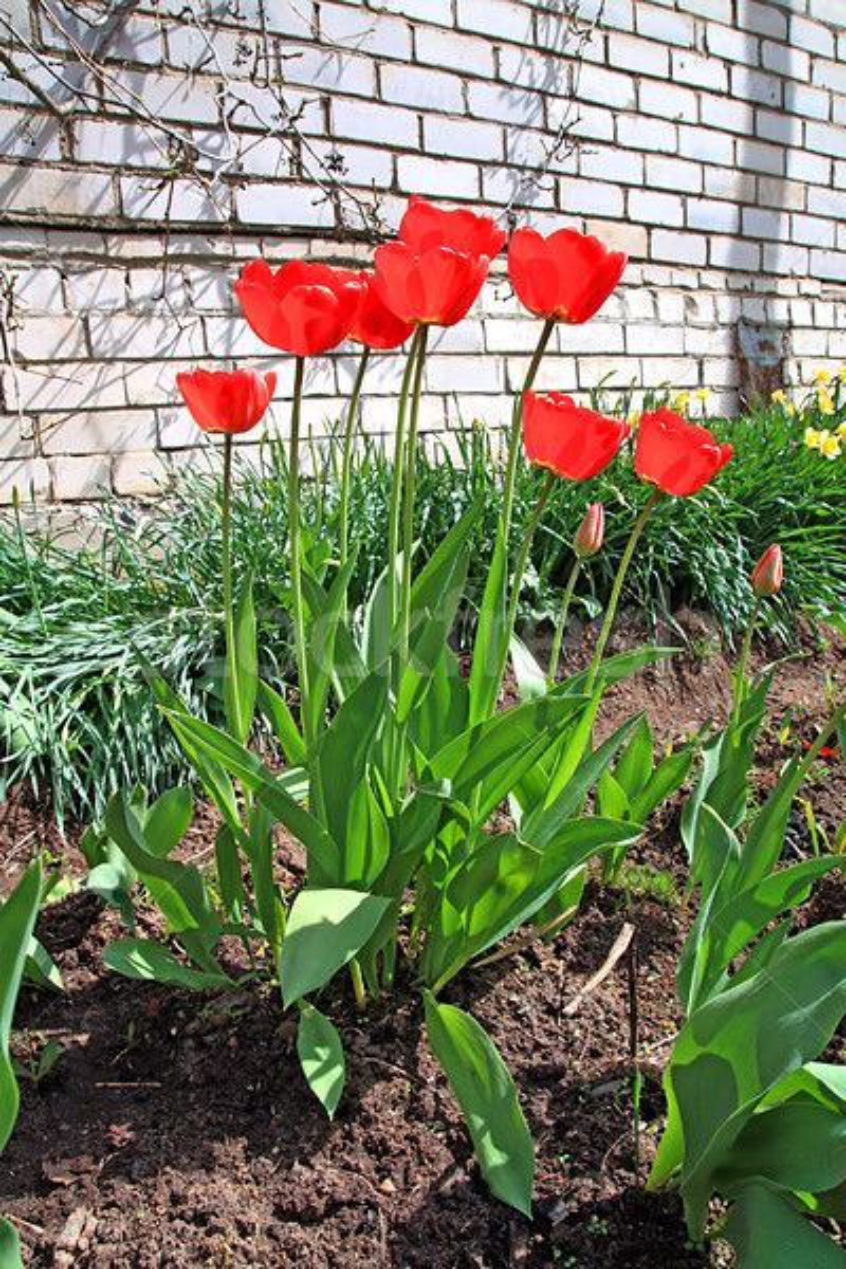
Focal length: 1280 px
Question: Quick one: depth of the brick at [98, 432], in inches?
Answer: That's 94.3in.

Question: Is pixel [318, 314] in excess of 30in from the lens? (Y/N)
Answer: Y.

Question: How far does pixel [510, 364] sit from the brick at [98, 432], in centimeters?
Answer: That's roughly 109.6cm.

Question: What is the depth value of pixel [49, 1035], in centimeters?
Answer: Approximately 121.3cm.

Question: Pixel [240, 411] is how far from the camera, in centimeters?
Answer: 104.1cm from the camera.

